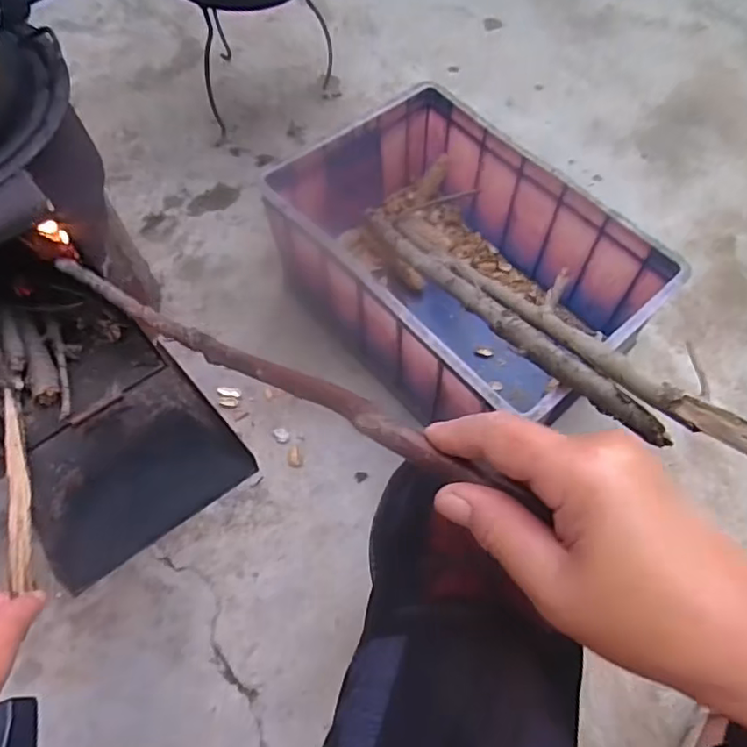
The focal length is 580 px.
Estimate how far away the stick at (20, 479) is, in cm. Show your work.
Edge pixels: (15, 391), (22, 593)
True size ~ 18.3 cm
Size in the image = sqrt((22 - 15)**2 + (593 - 391)**2) = 202 px
Depth = focal length * true size / size in the image = 580 * 18.3 / 202 = 52.5 cm
